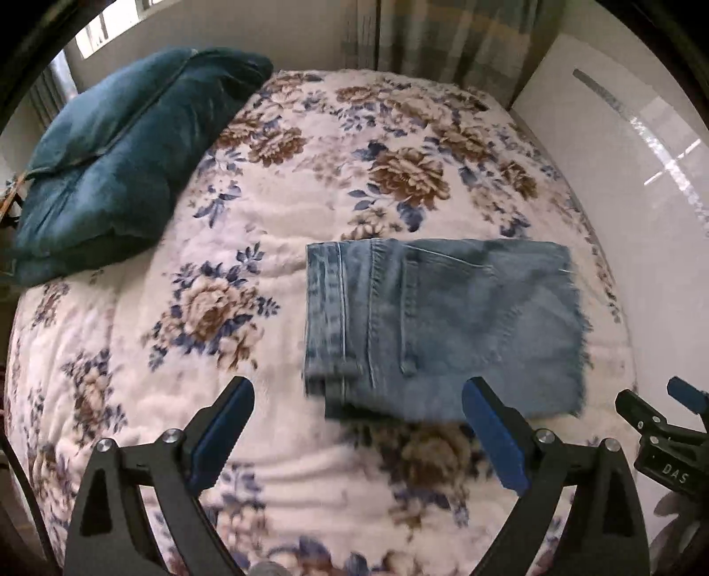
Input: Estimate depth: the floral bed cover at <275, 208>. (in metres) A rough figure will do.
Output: 0.44
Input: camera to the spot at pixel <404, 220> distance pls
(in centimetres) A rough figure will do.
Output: 43
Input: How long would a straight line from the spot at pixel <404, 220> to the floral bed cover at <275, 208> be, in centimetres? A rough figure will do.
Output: 22
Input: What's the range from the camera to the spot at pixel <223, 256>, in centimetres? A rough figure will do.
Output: 40
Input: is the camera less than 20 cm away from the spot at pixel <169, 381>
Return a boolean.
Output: False
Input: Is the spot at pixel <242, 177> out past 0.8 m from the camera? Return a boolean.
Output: False
